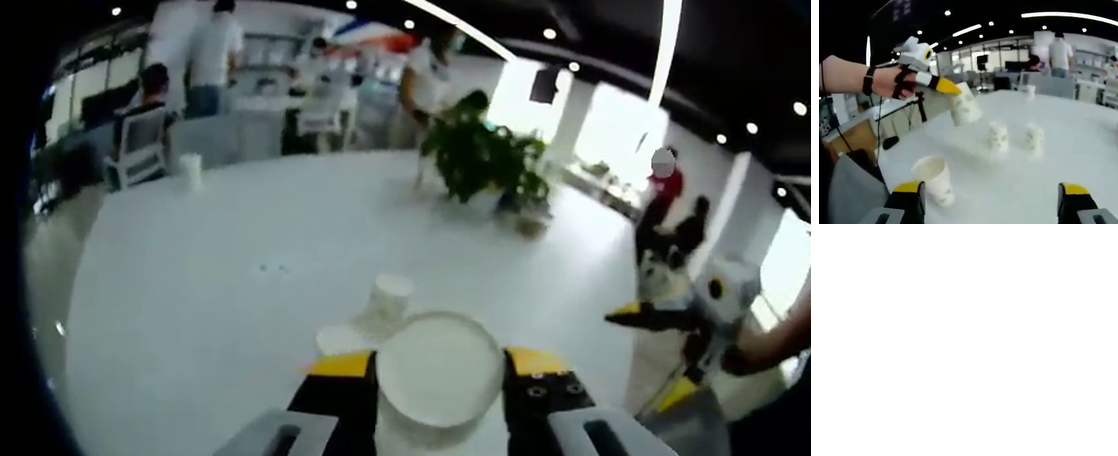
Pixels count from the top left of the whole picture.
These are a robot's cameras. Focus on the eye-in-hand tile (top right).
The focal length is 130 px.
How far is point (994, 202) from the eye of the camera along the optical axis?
0.712 ft

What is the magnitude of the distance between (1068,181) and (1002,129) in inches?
9.38

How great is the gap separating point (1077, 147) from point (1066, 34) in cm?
513.7

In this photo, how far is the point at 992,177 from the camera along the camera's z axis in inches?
11.22

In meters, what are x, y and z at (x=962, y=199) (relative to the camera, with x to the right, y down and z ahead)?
(-0.021, 0.189, 0.237)

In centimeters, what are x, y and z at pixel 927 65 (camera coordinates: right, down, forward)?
(-11.0, -12.2, 31.1)

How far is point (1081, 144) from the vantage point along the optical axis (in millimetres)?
310

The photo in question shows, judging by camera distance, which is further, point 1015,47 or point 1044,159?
point 1015,47

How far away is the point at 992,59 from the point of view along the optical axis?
5.531 metres

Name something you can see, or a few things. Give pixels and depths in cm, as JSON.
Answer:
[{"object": "upright cup", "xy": [935, 179], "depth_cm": 19.3}, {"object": "white table", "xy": [1081, 155], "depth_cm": 26.4}]

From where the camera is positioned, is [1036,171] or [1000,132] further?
[1000,132]

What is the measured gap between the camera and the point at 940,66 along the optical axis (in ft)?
18.379

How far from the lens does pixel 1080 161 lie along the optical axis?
24.5 centimetres

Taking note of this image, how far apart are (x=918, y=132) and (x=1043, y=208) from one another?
23.91 inches

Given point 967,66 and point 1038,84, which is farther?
point 967,66

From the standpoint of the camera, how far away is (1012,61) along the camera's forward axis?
498.9cm

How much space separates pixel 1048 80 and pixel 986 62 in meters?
4.062

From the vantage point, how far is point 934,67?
5559mm
